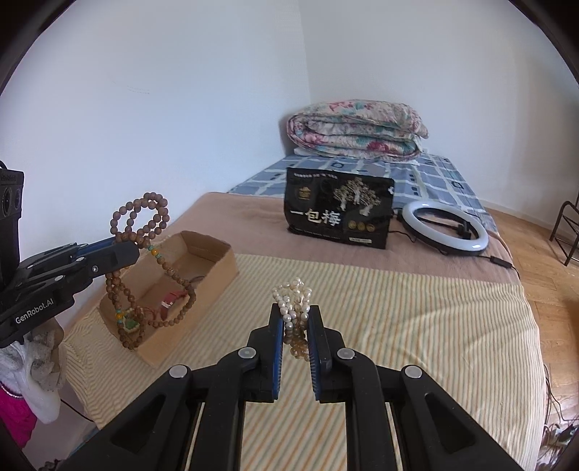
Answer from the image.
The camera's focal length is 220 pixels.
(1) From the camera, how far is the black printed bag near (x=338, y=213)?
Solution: Maybe 455 mm.
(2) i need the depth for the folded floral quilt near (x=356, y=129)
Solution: It's roughly 980 mm from the lens.
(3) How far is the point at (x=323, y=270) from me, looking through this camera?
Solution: Around 409 mm.
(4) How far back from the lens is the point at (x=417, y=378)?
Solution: Roughly 61 mm from the viewpoint.
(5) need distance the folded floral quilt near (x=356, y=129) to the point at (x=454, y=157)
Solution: Estimated: 831 mm.
